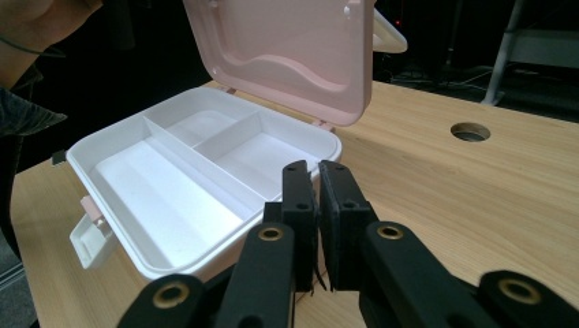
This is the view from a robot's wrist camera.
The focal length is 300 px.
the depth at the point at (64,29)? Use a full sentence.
The z-distance from the camera to the point at (64,29) is 11.4 inches.
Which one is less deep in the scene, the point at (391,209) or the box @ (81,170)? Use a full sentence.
Between the point at (391,209) and the box @ (81,170), the lens is nearest to the box @ (81,170).
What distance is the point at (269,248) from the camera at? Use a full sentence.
The point at (269,248) lies at roughly 2.5 inches from the camera.
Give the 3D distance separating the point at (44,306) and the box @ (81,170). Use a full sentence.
The vector from the point at (44,306) to the box @ (81,170) has a length of 6.7 inches.
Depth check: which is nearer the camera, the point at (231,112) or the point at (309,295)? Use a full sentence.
Of the point at (231,112) and the point at (309,295), the one in front from the camera's view is the point at (309,295).
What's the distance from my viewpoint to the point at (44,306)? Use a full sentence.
The estimated depth of the point at (44,306) from the camera is 11.7 inches.
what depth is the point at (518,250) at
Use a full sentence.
From the viewpoint of this photo, the point at (518,250) is 10.7 inches away.
